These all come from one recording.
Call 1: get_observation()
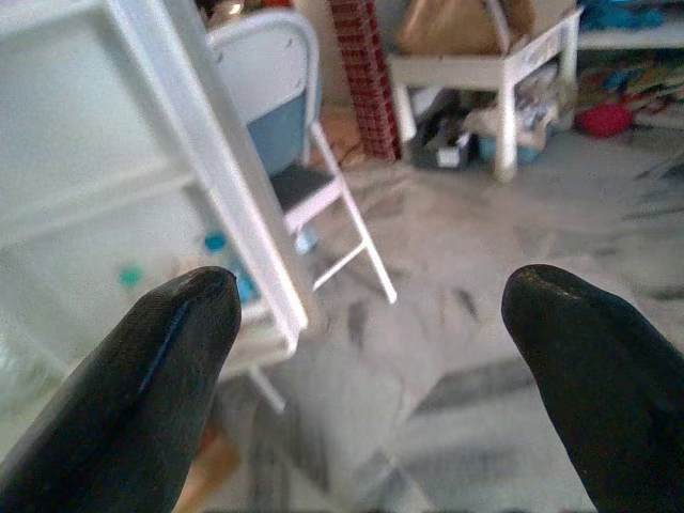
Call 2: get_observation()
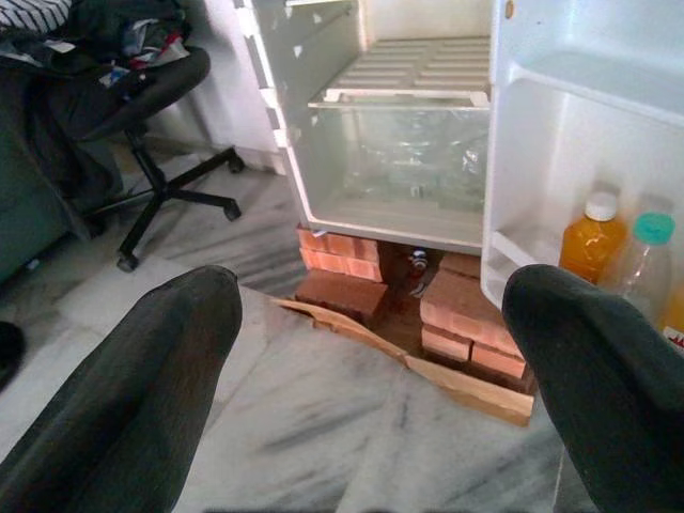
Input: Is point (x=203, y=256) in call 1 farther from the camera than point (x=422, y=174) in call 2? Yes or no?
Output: No.
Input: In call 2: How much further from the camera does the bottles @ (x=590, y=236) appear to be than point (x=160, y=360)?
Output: 0.398 m.
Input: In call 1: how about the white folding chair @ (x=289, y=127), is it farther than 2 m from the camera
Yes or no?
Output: No.
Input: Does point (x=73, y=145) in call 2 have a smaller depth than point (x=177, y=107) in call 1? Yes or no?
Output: No.
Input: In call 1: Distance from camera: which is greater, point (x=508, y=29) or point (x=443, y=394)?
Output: Point (x=508, y=29).
